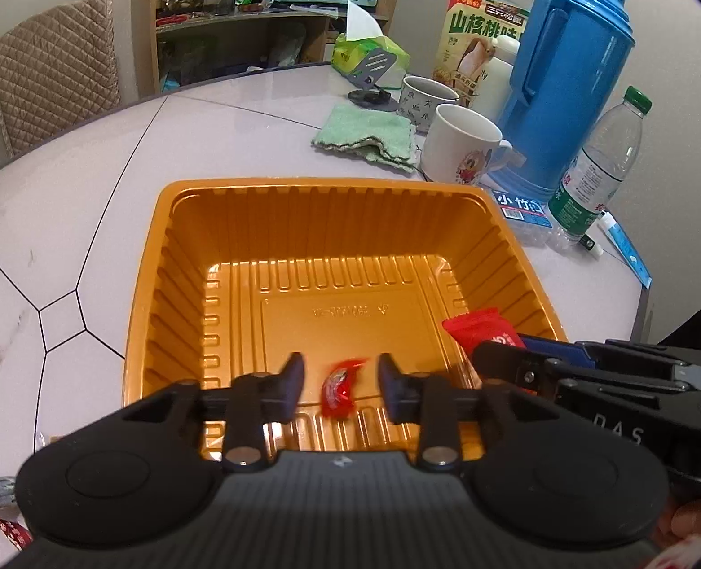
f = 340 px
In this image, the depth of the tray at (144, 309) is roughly 15 centimeters.
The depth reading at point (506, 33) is 40 centimeters.
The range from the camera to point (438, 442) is 7 centimeters.
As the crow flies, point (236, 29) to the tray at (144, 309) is 137 centimeters.
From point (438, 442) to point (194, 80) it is 135 centimeters.
